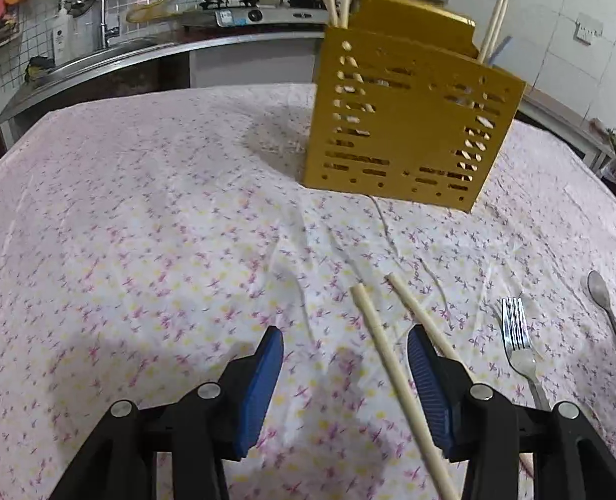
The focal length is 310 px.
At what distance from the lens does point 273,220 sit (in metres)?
0.214

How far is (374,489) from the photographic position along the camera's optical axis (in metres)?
0.105

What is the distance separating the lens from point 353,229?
215 millimetres

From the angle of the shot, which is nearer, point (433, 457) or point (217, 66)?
point (433, 457)

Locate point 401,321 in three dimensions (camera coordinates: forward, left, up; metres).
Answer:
(0.169, -0.054, -0.041)

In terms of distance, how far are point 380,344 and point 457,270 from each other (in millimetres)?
87

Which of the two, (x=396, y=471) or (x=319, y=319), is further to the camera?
(x=319, y=319)

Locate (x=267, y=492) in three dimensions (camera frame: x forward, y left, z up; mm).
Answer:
(102, 21, -104)

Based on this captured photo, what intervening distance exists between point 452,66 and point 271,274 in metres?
0.183

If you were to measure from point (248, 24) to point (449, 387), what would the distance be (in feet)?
3.694

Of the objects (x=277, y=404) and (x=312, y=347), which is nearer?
(x=277, y=404)

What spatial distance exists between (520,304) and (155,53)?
964 millimetres

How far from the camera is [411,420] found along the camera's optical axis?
12.9 cm

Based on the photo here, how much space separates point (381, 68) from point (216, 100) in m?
0.264

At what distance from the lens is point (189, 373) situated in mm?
138

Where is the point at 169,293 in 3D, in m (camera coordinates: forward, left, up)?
(0.167, 0.082, -0.025)

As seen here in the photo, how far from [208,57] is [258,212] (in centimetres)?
88.2

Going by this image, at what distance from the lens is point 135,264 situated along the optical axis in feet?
0.581

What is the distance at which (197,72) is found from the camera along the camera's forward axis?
81.7 centimetres

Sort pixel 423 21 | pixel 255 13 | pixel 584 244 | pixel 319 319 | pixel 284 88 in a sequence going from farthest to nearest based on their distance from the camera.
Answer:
pixel 255 13
pixel 284 88
pixel 584 244
pixel 423 21
pixel 319 319

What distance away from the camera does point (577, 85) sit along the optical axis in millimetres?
941

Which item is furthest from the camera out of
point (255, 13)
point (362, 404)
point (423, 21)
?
point (255, 13)

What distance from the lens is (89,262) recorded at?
6.81 inches
